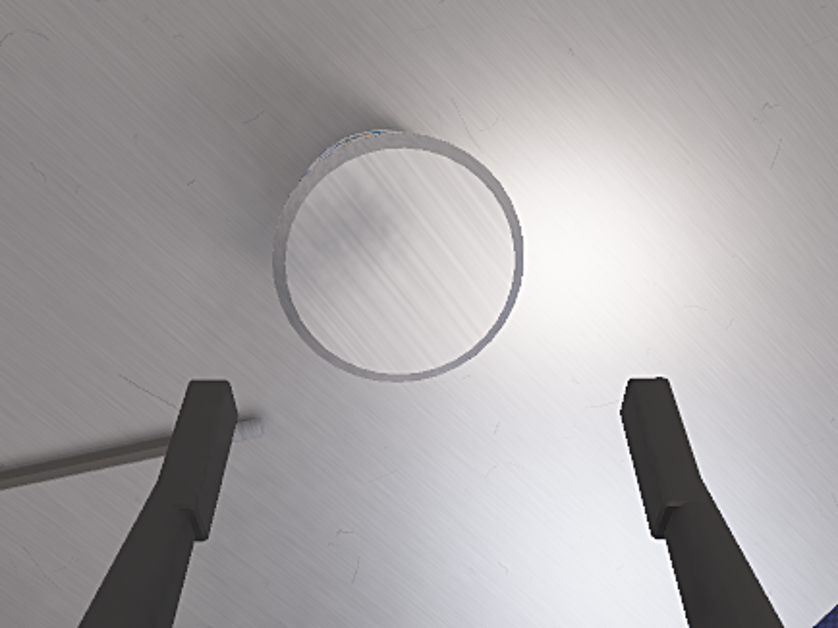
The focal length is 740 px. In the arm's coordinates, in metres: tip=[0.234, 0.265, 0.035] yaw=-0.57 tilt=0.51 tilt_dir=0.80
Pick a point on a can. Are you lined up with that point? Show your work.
Can: pixel (398, 256)
Where the gripper would land: (397, 296)
Gap right in the picture ≈ 0.001 m
Gap up in the picture ≈ 0.011 m
Picture right, in the arm's axes = (cos(yaw), sin(yaw)) = (cos(-0.57), sin(-0.57)) = (0.842, -0.540)
Picture up, in the arm's axes = (-sin(yaw), cos(yaw)) = (0.540, 0.842)
Move = gap right * picture right + gap up * picture up = 0.001 * (0.842, -0.540) + 0.011 * (0.540, 0.842) = (0.007, 0.009) m
Goal = tip + move = (0.234, 0.265) + (0.007, 0.009) = (0.241, 0.274) m
Distance to move = sqrt(0.007^2 + 0.009^2) = 0.011 m
Lined up (within 0.02 m)? 0.011 < 0.02, so yes
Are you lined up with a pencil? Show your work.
Pencil: pixel (82, 464)
Where the gripper would land: (397, 296)
Gap right in the picture ≈ -0.131 m
Gap up in the picture ≈ -0.094 m
Picture right, in the arm's axes = (cos(yaw), sin(yaw)) = (cos(-0.57), sin(-0.57)) = (0.842, -0.540)
Picture up, in the arm's axes = (-sin(yaw), cos(yaw)) = (0.540, 0.842)
Move = gap right * picture right + gap up * picture up = -0.131 * (0.842, -0.540) + (-0.094) * (0.540, 0.842) = (-0.161, -0.008) m
Goal = tip + move = (0.234, 0.265) + (-0.161, -0.008) = (0.073, 0.257) m
Distance to move = sqrt((-0.161)^2 + (-0.008)^2) = 0.161 m
Lined up (within 0.02 m)? 0.161 >= 0.02, so no
